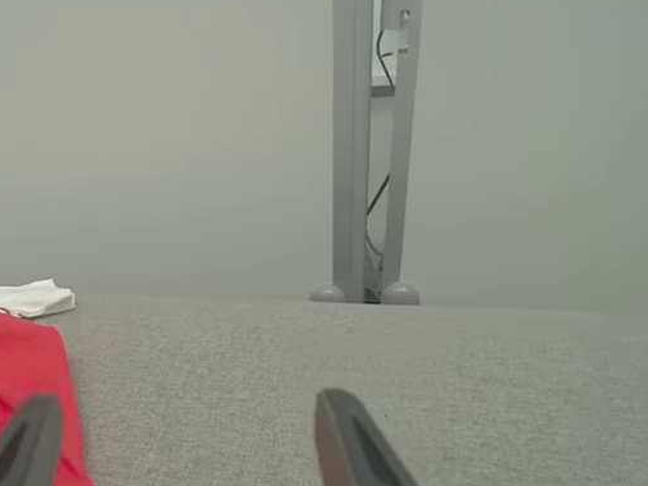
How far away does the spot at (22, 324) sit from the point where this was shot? 0.320 metres
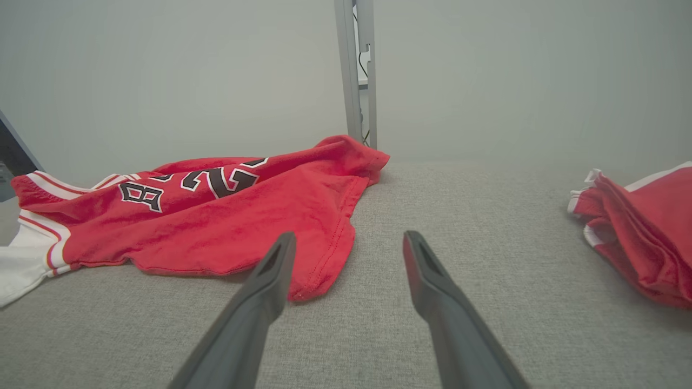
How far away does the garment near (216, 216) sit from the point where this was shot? 0.251 metres
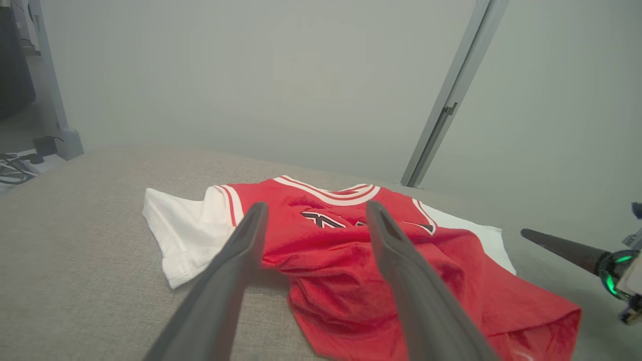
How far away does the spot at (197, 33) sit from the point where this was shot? 0.549 metres
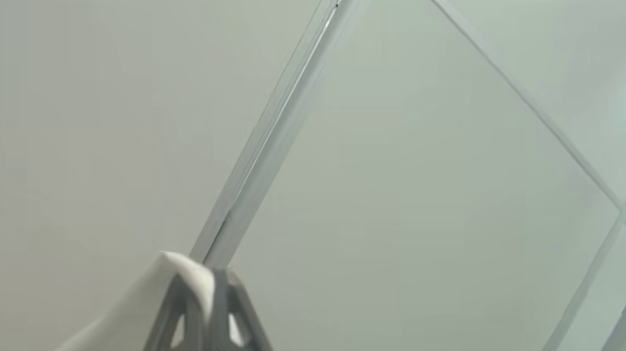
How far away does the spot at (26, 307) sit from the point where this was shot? 0.560 metres
